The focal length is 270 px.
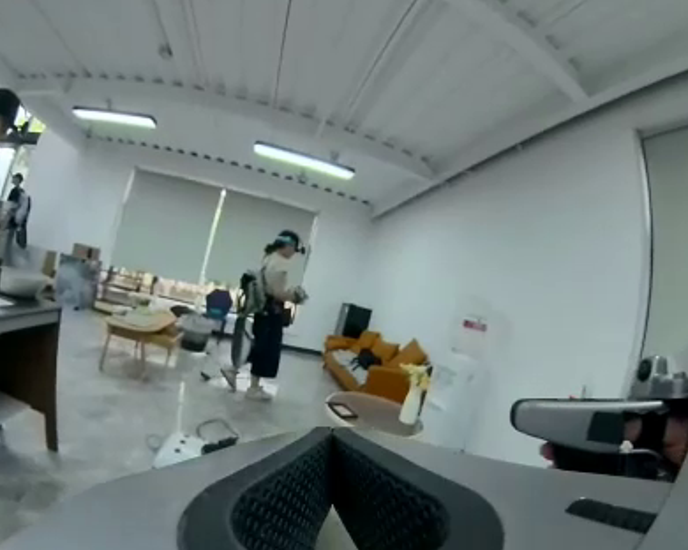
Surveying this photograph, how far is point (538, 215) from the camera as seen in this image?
1.842 metres

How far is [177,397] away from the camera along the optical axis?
1736mm

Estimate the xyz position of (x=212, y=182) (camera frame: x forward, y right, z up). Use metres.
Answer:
(4.077, -2.155, 1.580)

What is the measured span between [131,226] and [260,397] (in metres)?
3.743

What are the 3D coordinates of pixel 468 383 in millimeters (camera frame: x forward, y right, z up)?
(1812, 936, -790)

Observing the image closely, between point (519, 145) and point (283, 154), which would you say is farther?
point (283, 154)

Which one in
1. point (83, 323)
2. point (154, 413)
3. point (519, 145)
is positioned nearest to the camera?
point (154, 413)

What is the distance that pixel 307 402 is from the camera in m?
2.413

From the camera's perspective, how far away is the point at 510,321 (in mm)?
1864

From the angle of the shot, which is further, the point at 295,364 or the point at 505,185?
the point at 295,364

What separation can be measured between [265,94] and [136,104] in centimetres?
181.7

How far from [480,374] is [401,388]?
2.506 ft

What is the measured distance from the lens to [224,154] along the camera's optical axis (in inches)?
150.63

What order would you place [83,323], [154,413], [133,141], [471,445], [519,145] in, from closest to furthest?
[154,413], [471,445], [519,145], [83,323], [133,141]

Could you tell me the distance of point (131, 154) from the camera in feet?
11.891

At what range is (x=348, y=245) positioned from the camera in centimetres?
482.7

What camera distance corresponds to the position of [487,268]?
7.333ft

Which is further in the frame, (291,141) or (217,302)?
(217,302)

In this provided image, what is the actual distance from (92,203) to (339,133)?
422.7 cm

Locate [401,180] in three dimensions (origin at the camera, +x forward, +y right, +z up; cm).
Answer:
(370.9, 81.5, 134.1)

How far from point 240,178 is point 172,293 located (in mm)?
2241

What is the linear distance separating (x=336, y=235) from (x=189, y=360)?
10.335ft

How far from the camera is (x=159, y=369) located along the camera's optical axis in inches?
83.56
